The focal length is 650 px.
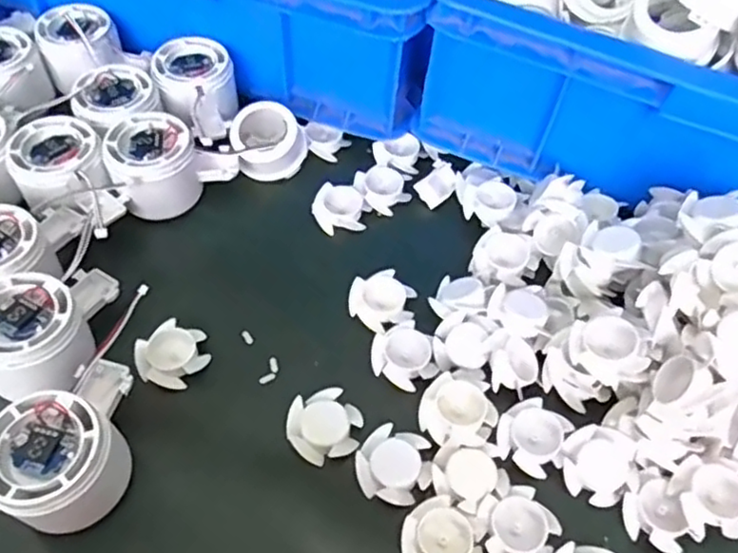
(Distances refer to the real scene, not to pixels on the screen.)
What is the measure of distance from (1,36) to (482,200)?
1.242 feet

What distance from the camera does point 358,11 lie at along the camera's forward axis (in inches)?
16.84

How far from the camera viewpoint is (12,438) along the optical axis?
0.307 m

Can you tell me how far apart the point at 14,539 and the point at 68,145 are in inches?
9.35

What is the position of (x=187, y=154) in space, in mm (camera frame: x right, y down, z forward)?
(-119, -80, 430)

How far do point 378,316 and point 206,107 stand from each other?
0.207m

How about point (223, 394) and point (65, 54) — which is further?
point (65, 54)

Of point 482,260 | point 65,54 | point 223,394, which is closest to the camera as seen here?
point 223,394

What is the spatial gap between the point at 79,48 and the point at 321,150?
0.195m

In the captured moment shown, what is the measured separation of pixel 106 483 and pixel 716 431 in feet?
1.028

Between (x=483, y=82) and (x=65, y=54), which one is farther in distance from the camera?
(x=65, y=54)

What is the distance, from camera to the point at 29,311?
349 millimetres

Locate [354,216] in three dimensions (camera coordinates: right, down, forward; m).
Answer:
(-0.010, -0.042, 0.452)

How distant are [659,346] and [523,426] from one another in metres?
0.085

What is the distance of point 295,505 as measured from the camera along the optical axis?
1.133 feet

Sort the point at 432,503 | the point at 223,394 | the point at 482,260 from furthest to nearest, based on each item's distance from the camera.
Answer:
the point at 482,260, the point at 223,394, the point at 432,503

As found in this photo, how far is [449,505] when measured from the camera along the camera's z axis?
0.336m

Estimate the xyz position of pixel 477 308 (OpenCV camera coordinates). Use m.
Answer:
(0.066, 0.019, 0.397)

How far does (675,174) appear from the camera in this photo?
0.433 metres

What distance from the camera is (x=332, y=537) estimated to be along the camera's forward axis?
336 mm

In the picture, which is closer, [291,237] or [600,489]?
[600,489]

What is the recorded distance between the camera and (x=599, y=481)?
1.142ft

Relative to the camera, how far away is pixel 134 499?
0.341 metres
